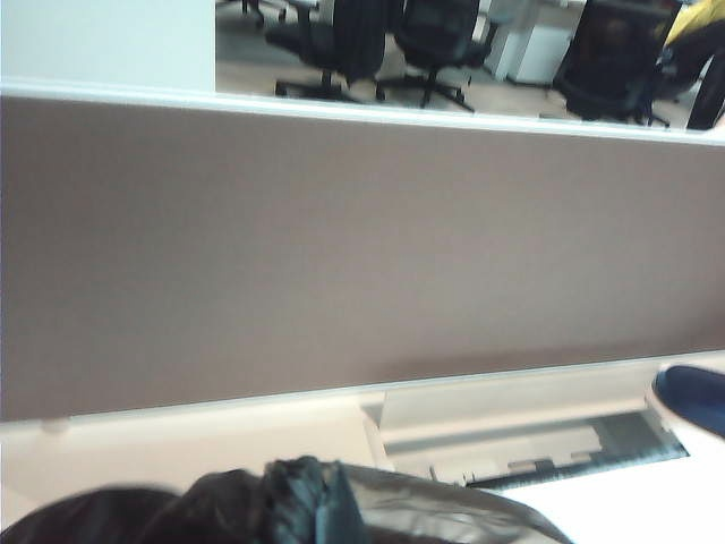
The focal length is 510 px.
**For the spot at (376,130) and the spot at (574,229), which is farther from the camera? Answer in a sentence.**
Of the spot at (376,130) and the spot at (574,229), the camera is farther from the spot at (574,229).

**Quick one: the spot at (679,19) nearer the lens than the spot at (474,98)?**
yes

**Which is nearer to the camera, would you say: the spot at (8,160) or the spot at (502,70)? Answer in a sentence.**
For the spot at (8,160) versus the spot at (502,70), closer to the camera is the spot at (8,160).

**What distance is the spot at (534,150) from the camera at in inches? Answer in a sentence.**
Measured from the camera, the spot at (534,150) is 16.5 in away.

